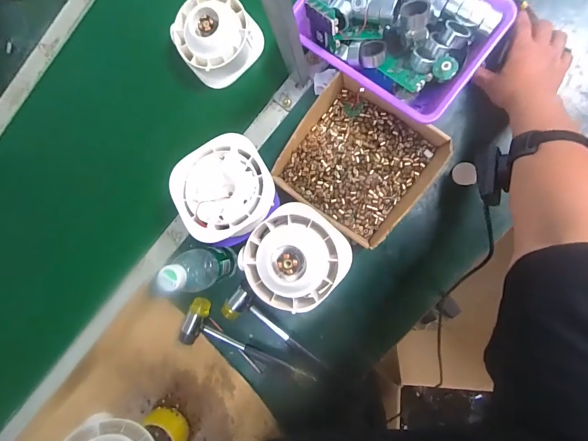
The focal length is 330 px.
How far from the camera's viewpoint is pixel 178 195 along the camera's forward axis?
47.5cm

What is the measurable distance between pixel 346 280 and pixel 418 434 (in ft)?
0.80

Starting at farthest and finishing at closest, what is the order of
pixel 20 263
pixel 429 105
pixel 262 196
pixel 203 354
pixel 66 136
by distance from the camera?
pixel 20 263
pixel 66 136
pixel 203 354
pixel 429 105
pixel 262 196

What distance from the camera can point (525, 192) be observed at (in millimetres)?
334

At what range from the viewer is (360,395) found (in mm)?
513

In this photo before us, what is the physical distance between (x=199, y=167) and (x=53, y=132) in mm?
538

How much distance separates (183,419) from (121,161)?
69.4cm

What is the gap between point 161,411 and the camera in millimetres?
591

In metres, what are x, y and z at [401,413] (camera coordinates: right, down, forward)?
(0.155, 0.278, 0.472)

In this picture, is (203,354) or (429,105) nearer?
(429,105)

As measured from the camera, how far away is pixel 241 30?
21.53 inches

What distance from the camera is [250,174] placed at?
463 millimetres

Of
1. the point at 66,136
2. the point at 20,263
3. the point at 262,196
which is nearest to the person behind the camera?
the point at 262,196

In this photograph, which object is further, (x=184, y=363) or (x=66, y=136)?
(x=66, y=136)

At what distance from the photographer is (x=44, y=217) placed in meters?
0.90

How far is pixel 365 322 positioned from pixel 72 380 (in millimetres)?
585

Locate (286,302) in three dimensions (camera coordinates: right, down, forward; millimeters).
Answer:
(-11, 110, 443)

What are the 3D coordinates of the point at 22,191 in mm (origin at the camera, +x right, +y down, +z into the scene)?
(-668, -70, 807)

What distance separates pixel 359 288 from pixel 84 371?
0.56 m

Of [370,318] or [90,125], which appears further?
[90,125]

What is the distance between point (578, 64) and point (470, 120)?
179mm

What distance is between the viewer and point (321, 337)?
56.9cm

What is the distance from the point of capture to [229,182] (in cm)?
49.0
